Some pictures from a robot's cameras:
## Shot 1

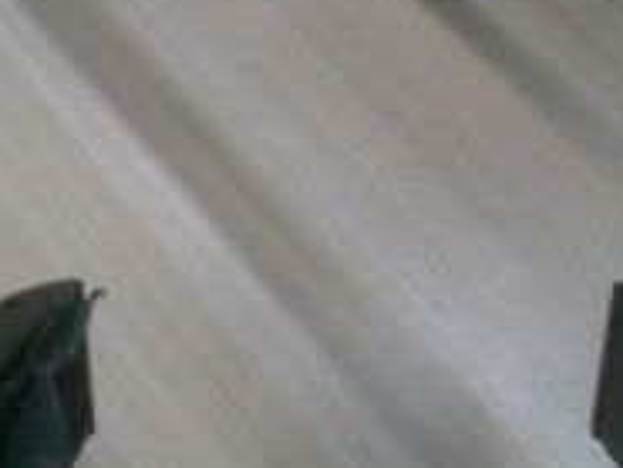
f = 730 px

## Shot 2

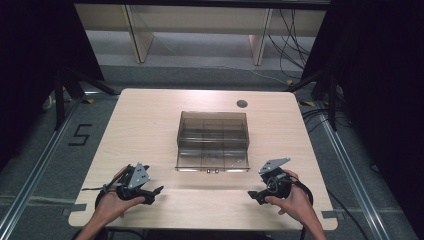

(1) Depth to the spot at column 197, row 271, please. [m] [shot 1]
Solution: I'd say 0.145 m.
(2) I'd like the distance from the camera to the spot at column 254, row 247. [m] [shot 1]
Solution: Estimated at 0.147 m.
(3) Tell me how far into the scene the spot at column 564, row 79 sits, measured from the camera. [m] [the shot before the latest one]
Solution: I'd say 0.161 m.
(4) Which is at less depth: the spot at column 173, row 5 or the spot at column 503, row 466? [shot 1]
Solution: The spot at column 503, row 466 is closest.
